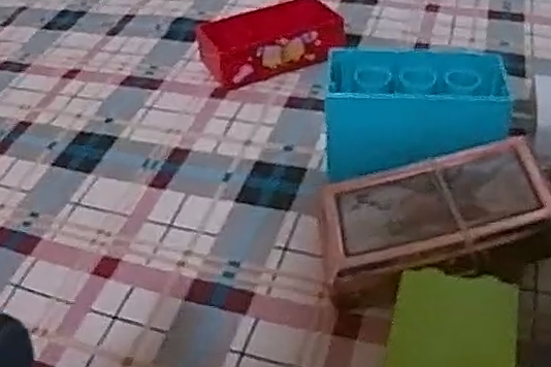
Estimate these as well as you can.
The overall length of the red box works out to 3 inches.
